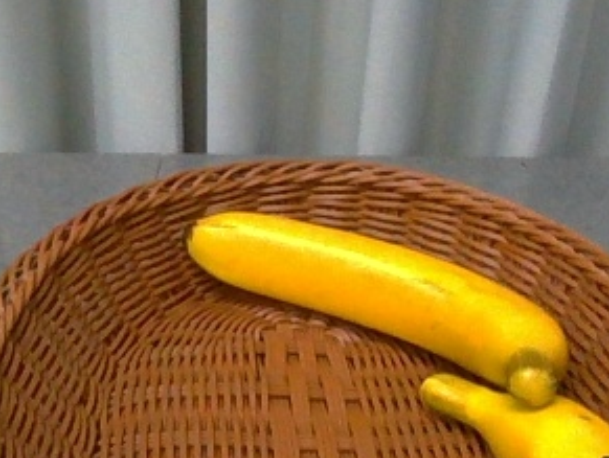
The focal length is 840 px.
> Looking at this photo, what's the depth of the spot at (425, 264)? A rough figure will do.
Looks like 38 centimetres.
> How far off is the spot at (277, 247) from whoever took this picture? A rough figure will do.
I'd say 40 centimetres.
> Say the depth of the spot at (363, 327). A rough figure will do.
Depth: 41 centimetres.
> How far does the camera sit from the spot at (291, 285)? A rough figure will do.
Depth: 40 centimetres.
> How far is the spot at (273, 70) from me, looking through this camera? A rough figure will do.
About 66 centimetres from the camera.
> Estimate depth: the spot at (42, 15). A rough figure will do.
Approximately 62 centimetres.
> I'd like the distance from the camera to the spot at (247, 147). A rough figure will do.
I'd estimate 67 centimetres.
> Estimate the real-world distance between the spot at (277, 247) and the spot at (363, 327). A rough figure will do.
Estimated: 6 centimetres.
